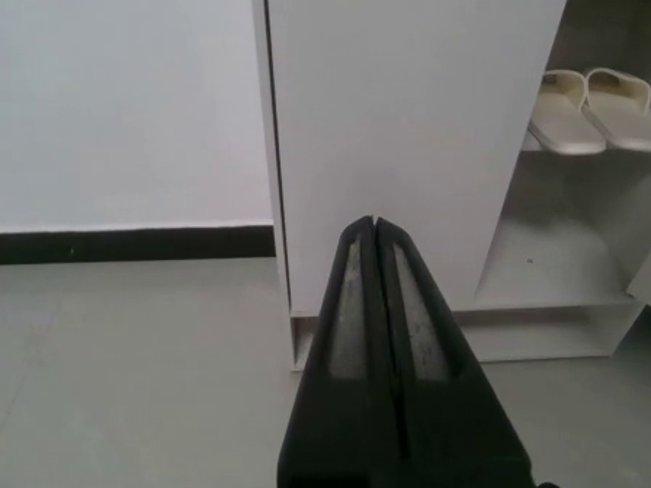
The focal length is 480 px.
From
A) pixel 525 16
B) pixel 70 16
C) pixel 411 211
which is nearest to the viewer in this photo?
pixel 525 16

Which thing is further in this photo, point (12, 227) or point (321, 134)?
point (12, 227)

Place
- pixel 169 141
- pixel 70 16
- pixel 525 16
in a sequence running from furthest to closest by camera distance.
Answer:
pixel 169 141 → pixel 70 16 → pixel 525 16

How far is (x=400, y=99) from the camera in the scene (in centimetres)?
46.0

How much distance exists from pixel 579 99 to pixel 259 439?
0.66 metres

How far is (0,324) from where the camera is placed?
856 mm

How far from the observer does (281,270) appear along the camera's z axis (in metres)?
0.59

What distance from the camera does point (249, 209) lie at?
90.7 cm

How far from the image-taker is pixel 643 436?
27.79 inches

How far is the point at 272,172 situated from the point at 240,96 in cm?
32.3

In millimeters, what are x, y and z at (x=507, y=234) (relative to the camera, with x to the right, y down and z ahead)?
(306, -16, 799)

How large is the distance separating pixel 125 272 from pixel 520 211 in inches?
29.70

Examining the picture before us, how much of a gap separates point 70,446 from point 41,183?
44.7cm

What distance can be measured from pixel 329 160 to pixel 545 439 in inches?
21.39

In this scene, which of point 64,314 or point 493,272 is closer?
point 493,272

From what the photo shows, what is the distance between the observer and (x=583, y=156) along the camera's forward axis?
0.85m

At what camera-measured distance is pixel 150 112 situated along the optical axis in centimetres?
77.1

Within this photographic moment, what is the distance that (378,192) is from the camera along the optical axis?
20.91 inches

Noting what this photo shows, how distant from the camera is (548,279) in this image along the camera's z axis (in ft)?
2.40

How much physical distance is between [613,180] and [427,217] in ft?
1.32

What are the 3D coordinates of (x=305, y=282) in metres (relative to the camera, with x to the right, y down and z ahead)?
(-0.026, 0.050, 0.617)

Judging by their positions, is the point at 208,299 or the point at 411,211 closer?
the point at 411,211

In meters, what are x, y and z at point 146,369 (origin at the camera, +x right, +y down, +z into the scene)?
(-0.297, 0.208, 0.789)
